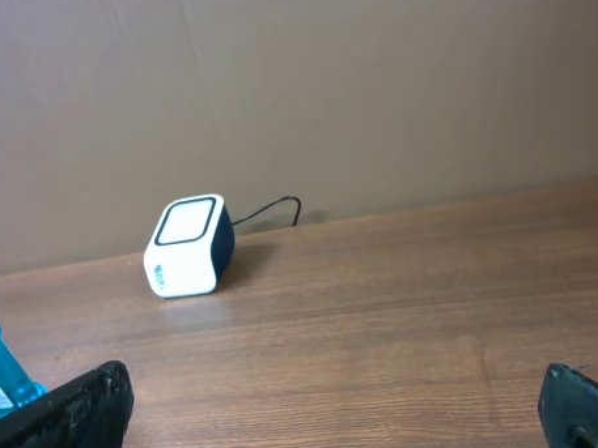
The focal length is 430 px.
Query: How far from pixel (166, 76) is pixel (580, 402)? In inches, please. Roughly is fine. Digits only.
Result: 24
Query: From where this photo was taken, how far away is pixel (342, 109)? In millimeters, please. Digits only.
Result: 572
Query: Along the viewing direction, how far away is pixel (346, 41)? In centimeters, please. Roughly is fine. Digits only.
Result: 53
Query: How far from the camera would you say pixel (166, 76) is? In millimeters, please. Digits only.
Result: 586
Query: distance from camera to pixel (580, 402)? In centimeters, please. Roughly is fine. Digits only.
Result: 7
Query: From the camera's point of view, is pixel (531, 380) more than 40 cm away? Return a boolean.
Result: false
